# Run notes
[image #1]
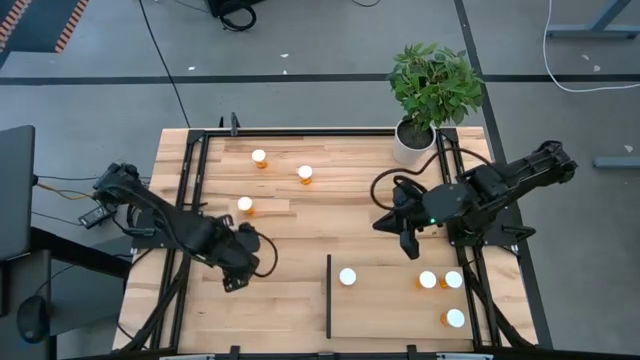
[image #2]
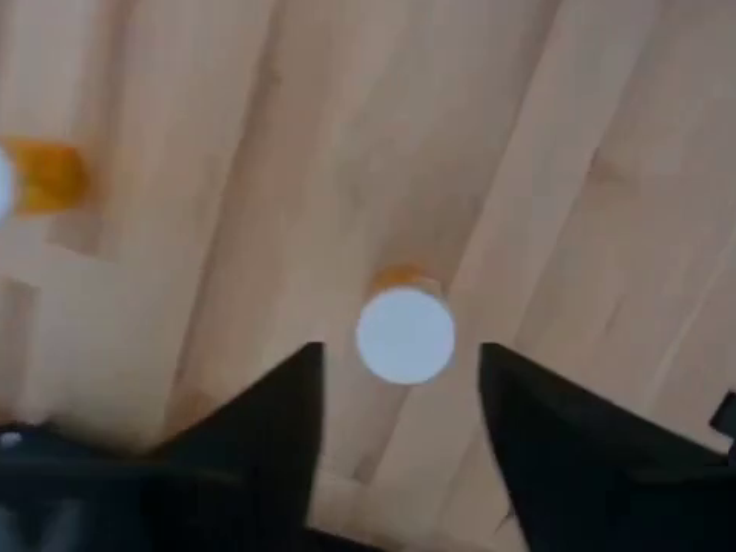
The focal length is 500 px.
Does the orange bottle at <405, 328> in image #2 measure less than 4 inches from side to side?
Yep.

